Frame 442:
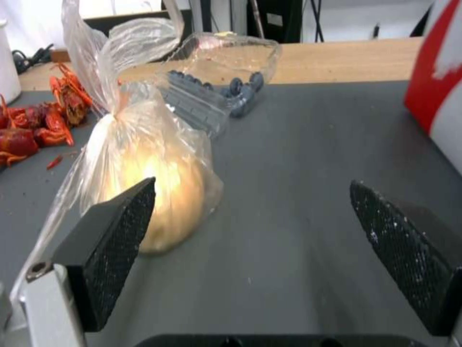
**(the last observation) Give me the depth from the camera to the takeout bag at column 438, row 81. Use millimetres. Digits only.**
208

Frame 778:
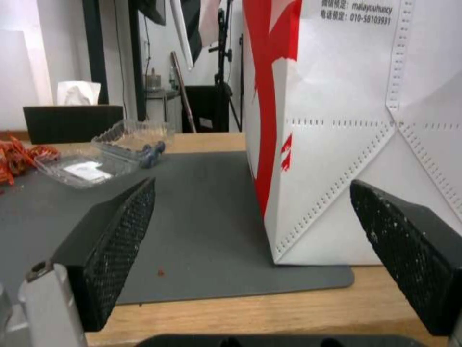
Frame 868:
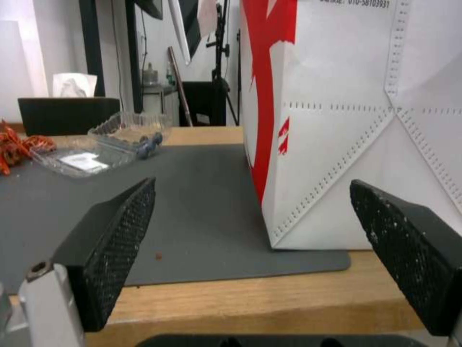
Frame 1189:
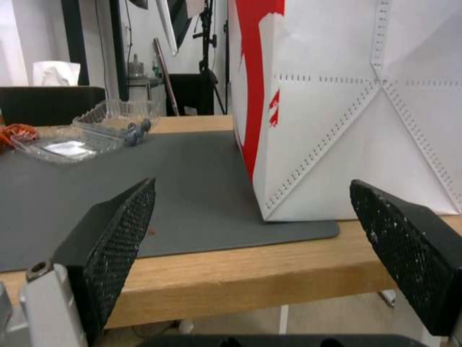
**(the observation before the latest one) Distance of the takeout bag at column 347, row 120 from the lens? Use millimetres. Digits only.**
172

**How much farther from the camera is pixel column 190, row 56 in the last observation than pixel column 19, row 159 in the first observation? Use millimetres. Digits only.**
2446

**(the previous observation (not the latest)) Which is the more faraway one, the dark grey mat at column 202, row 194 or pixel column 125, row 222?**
dark grey mat at column 202, row 194

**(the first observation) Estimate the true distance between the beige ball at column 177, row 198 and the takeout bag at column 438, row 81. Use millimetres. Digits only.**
239

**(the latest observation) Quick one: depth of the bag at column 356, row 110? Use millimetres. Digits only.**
182

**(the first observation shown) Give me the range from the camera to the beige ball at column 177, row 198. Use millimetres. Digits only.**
163

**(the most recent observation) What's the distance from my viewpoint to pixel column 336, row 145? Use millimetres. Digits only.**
187

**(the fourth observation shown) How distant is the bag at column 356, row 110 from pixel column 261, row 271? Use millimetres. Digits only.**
117

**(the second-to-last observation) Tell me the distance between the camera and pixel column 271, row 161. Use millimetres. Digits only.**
195

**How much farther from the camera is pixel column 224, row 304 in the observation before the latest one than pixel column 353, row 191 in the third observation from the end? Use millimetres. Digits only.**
35

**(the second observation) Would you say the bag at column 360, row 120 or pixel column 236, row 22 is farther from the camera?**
pixel column 236, row 22

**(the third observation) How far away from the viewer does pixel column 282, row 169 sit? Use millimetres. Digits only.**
180

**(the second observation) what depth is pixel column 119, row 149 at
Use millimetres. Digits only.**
500

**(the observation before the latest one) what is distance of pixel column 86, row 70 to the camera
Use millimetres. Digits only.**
914

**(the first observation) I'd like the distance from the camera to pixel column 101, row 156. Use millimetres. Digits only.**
147

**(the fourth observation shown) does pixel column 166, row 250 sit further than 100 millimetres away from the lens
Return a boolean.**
True

